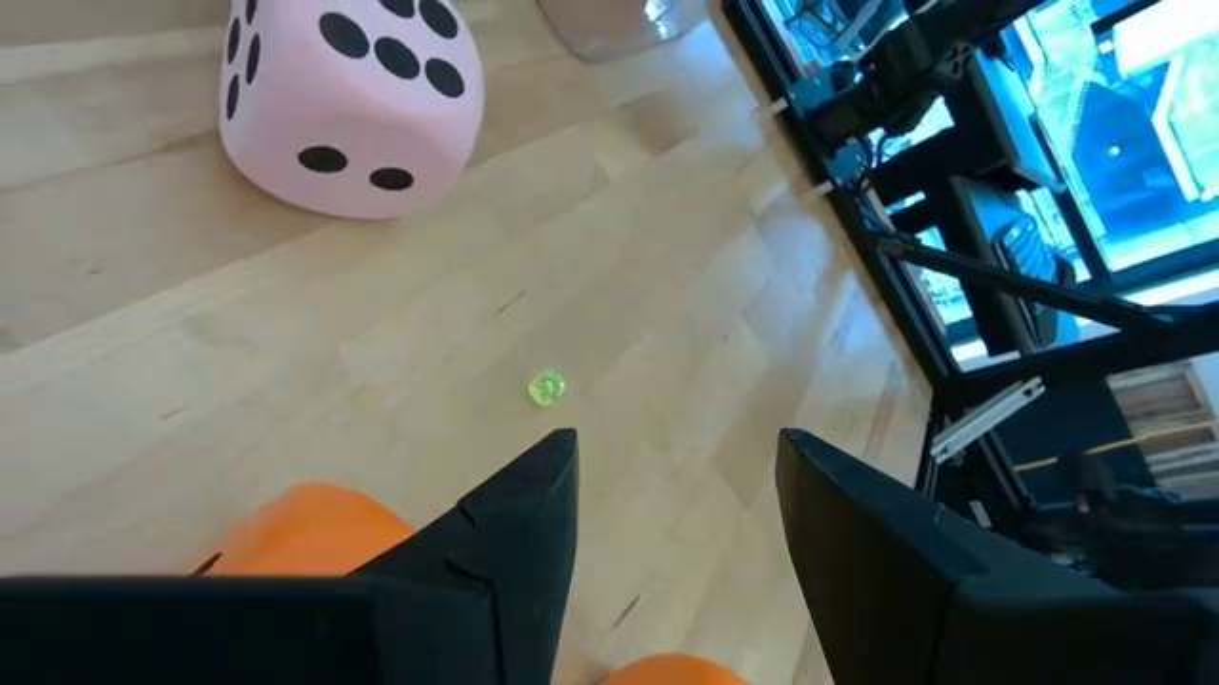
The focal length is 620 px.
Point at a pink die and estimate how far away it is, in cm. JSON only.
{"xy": [353, 73], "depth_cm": 22.9}
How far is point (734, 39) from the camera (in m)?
0.80
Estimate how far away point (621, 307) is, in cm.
39.5
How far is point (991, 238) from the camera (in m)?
1.39
